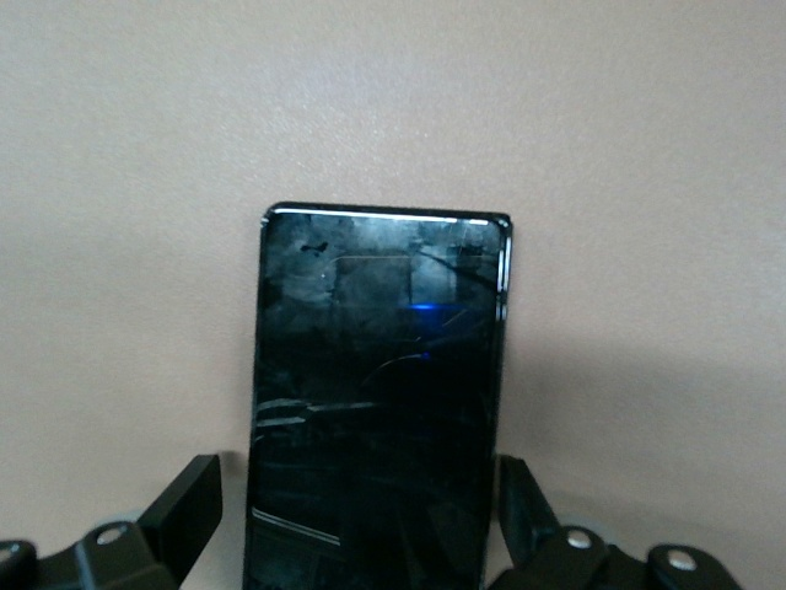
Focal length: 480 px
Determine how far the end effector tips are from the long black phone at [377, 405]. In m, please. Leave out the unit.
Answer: 0.044
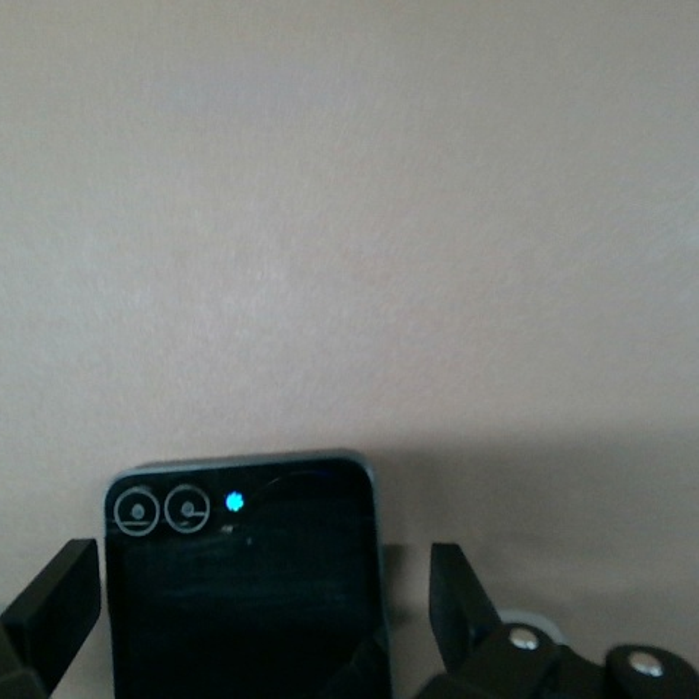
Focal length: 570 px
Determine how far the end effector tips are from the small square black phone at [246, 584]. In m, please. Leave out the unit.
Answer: 0.025
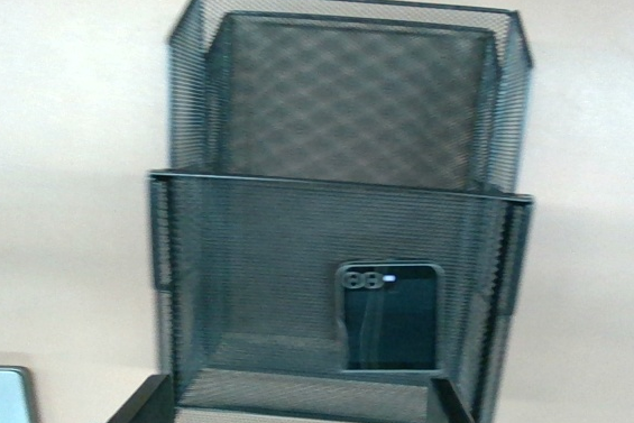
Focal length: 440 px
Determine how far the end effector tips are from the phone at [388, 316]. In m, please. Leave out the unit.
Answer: 0.151
